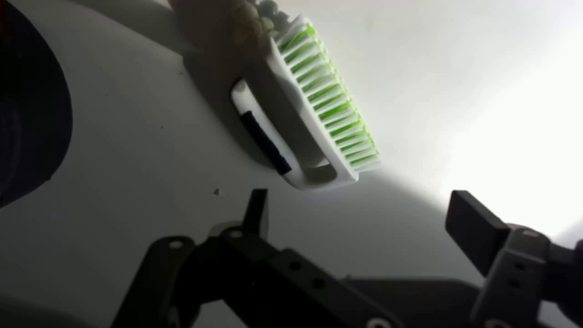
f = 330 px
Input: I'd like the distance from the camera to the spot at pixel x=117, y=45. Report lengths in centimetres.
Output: 21.1cm from the camera.
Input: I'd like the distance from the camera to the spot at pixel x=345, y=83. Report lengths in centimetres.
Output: 22.0cm from the camera.
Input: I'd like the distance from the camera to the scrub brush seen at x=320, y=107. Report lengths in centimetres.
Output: 20.7cm from the camera.
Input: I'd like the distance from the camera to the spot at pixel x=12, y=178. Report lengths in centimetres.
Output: 19.7cm from the camera.
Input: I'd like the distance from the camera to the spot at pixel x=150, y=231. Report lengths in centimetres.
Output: 25.1cm from the camera.
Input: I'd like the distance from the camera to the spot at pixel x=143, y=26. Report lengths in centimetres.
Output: 20.8cm from the camera.
